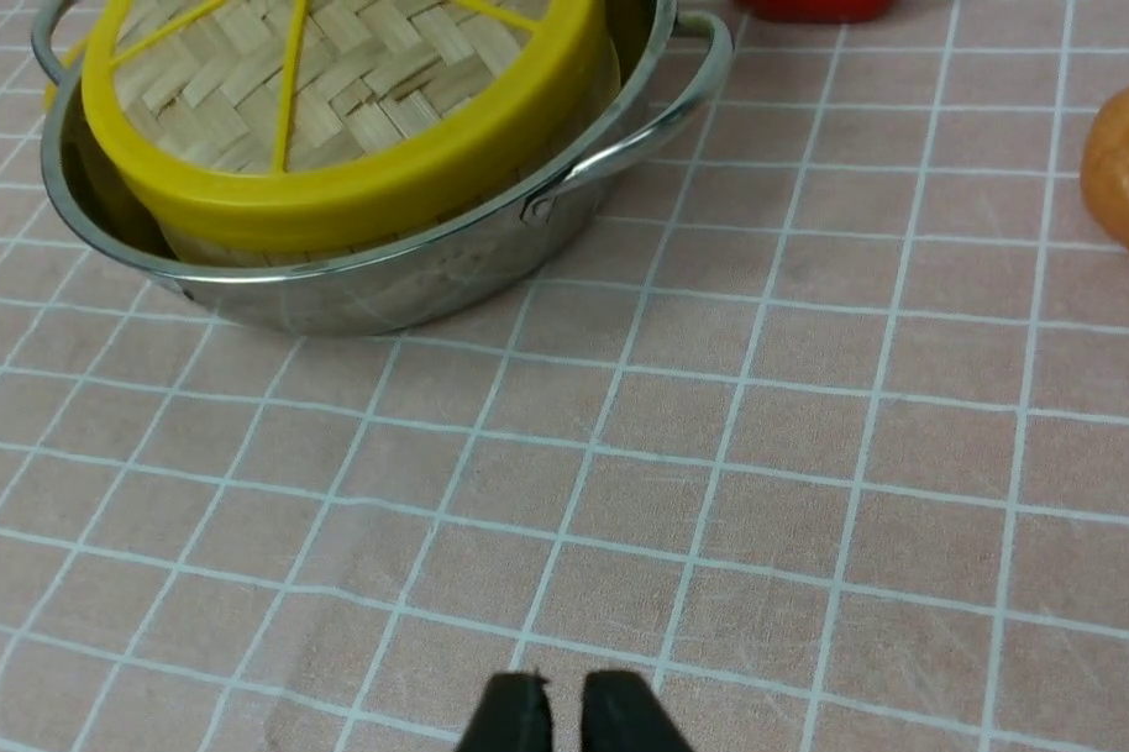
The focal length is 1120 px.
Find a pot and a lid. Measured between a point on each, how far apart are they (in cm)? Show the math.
Pot: pixel (398, 285), depth ≈ 41.9 cm
Lid: pixel (305, 121), depth ≈ 42.4 cm
Gap in the image plane ≈ 7.2 cm
Depth gap = 42.4 − 41.9 = 0.5 cm
Total distance = √(gap in the image plane² + depth gap²) = √(7.2² + 0.5²) = 7.2 cm
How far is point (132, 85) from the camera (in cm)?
46.2
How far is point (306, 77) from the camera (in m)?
0.428
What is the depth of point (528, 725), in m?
0.101
